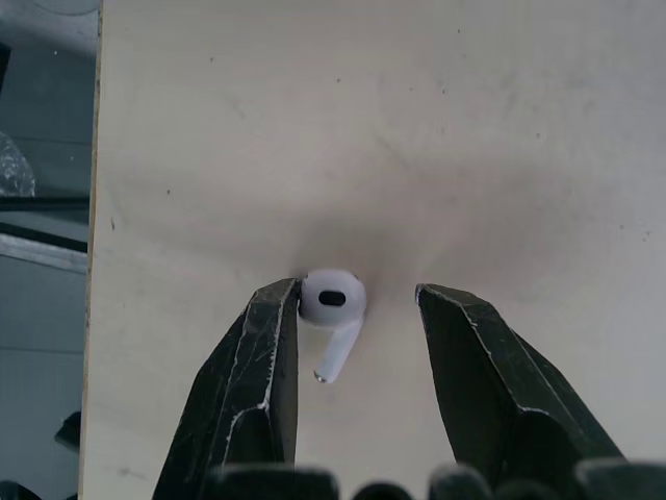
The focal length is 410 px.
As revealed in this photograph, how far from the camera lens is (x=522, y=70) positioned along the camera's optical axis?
94mm

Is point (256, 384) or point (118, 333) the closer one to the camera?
point (256, 384)

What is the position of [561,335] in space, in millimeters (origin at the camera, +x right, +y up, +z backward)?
(61, -23, -109)

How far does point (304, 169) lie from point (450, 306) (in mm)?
47

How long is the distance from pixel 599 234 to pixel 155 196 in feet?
0.370

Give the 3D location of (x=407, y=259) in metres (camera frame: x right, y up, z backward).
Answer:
(0.018, -0.002, -0.104)

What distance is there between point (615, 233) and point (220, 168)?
0.332 ft

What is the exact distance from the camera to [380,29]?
9.1cm

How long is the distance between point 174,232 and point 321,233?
3.7 cm

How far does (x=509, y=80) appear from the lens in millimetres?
94

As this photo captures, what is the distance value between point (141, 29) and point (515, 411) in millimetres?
105

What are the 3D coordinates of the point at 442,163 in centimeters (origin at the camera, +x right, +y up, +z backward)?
(2.6, 2.1, -9.8)

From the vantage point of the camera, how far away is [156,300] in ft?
0.350

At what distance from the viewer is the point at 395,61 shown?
93mm

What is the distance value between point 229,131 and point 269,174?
13 millimetres

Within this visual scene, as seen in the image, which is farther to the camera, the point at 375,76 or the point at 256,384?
the point at 375,76

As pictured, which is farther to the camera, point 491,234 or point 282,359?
point 491,234

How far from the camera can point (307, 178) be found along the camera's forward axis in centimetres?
9.9

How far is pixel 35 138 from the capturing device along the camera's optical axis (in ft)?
2.684

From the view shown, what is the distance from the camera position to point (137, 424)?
11.6cm

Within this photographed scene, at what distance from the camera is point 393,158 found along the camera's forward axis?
9.8cm
